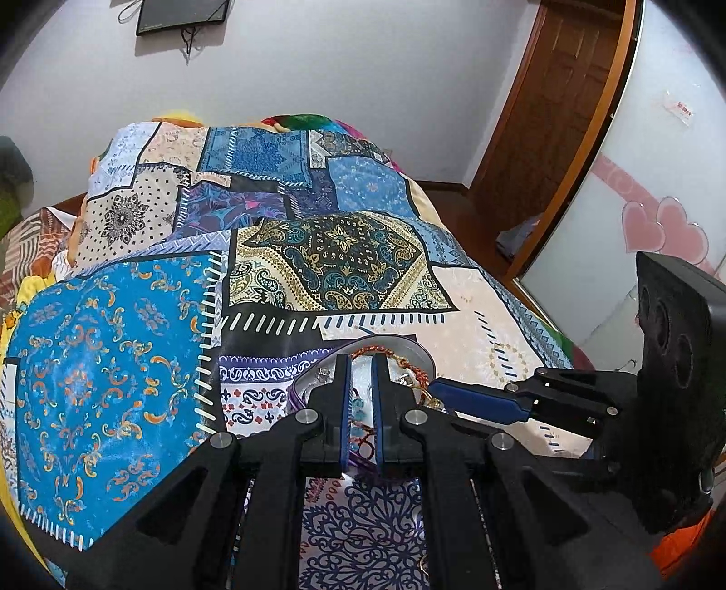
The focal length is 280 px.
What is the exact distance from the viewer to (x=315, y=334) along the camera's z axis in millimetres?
214

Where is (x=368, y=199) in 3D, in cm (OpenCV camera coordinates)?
(0.9, -20.5, 59.0)

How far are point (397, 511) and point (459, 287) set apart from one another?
263 millimetres

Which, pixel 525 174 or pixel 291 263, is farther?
pixel 525 174

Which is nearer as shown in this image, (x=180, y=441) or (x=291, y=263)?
(x=180, y=441)

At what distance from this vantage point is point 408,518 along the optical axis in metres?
0.126

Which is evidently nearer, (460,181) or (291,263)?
(291,263)

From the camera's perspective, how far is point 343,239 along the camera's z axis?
0.946ft

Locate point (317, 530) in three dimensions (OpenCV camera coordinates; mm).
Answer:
(-28, 145, 122)

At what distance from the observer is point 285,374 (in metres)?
0.192

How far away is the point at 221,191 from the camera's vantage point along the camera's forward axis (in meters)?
0.426

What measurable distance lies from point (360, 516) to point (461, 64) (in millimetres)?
2030

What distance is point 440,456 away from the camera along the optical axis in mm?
62

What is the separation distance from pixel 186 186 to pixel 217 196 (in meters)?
0.076

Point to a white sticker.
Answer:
[679, 109]

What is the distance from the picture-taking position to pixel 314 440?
0.072m

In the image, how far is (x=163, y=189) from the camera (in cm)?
38.2

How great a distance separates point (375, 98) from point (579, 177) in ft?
3.657
